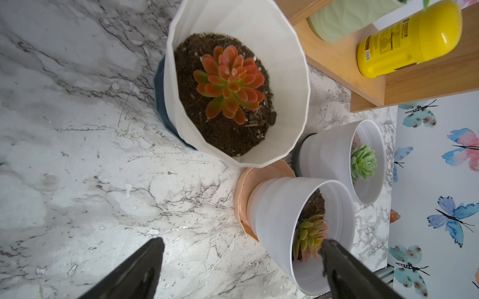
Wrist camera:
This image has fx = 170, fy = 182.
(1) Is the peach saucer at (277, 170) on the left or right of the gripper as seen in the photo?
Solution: Right.
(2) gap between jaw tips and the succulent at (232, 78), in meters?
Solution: 0.120 meters.
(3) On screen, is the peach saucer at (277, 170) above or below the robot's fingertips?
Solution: Above.
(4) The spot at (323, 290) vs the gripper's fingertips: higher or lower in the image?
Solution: Lower.
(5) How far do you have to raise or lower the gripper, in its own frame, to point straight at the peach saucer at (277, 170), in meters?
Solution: 0.080 meters down.
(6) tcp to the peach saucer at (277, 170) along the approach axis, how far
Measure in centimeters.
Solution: 19.9 centimeters.
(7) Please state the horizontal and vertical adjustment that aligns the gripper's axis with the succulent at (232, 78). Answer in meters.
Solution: 0.008 meters left, 0.076 meters up.
